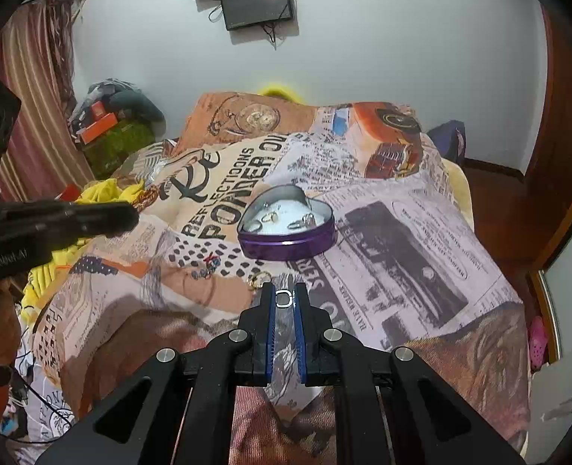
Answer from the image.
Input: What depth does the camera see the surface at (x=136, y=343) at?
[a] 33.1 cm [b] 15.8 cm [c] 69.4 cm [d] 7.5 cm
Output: b
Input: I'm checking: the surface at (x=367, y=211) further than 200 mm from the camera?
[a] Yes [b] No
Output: a
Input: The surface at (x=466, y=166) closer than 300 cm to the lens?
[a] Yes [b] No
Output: a
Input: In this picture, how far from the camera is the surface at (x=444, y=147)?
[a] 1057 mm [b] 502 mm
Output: a
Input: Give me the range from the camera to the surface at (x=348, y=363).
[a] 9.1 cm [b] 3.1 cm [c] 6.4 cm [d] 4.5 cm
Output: c
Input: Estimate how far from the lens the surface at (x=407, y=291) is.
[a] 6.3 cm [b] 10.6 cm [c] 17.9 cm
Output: c
